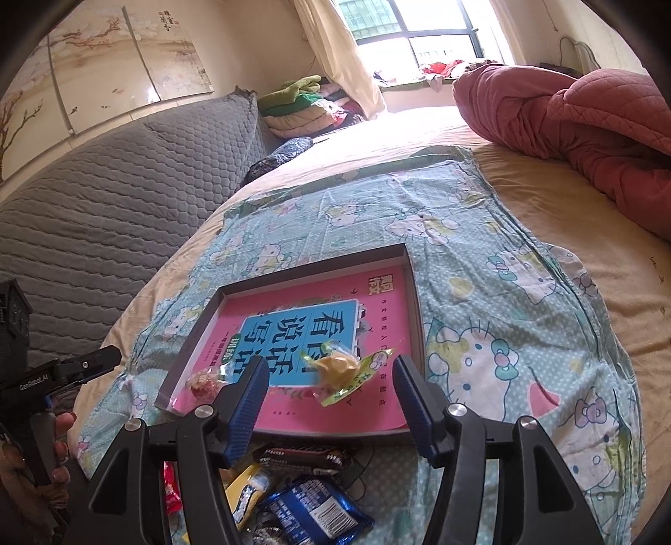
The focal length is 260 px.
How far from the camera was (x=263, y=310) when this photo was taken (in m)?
0.355

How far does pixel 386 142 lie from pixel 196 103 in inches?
41.56

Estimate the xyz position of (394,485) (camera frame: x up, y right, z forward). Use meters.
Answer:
(-0.138, 0.044, 0.144)

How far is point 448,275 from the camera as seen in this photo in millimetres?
282

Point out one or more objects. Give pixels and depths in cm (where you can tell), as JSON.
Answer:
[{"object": "yellow sweet", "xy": [342, 365], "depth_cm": 20.7}, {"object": "blue packet", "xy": [315, 509], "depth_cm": 13.2}, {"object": "dark chocolate bar", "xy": [306, 455], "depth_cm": 15.9}, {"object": "grey quilted headboard", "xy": [105, 201]}]

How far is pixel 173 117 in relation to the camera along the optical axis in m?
0.809

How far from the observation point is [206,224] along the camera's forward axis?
810 millimetres

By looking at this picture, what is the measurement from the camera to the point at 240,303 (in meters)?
0.389

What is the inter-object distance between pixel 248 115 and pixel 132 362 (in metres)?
1.587

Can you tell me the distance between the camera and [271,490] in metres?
0.155

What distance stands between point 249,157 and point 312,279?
4.116 feet

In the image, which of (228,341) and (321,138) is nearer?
(228,341)

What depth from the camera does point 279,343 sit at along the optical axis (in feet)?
0.965

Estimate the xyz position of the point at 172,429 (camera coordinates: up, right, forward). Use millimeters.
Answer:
(-44, -52, 64)

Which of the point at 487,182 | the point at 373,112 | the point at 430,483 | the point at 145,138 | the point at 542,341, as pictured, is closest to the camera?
the point at 430,483

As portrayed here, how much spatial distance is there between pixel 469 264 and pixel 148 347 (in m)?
0.543

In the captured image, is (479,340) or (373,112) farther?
(373,112)

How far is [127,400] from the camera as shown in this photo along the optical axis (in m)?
0.297
